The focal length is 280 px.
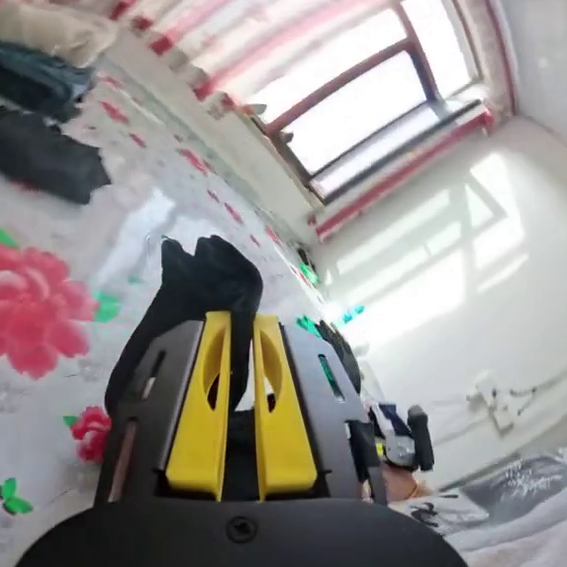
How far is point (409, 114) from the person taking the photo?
2364mm

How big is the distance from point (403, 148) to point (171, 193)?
1713mm

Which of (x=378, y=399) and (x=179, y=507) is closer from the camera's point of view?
(x=179, y=507)

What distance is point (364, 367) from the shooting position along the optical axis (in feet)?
5.932

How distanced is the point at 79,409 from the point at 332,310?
2077mm

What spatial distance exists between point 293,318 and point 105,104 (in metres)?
1.293

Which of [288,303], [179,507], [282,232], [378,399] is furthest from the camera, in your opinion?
[282,232]

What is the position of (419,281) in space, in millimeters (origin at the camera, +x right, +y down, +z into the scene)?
(1045, -33, 2027)

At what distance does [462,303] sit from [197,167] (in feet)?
6.272

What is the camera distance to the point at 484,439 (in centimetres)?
122.5

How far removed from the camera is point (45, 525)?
0.133 meters

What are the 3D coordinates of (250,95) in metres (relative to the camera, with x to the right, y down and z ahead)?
(-0.182, -1.265, 1.639)

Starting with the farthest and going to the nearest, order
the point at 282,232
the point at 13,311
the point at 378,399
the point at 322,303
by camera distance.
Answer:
the point at 282,232 → the point at 322,303 → the point at 378,399 → the point at 13,311

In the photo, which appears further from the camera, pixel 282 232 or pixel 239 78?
pixel 282 232

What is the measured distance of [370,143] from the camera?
2.452 meters

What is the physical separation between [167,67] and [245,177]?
3.265ft

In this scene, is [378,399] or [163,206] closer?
[163,206]

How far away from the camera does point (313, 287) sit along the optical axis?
2158 millimetres

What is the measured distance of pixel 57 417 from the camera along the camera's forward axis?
22.8cm

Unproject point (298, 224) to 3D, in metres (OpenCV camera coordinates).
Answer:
(0.141, -0.547, 2.547)

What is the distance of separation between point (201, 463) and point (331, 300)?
92.87 inches

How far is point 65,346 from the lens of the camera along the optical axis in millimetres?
293

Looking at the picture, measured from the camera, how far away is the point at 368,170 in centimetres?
193.4
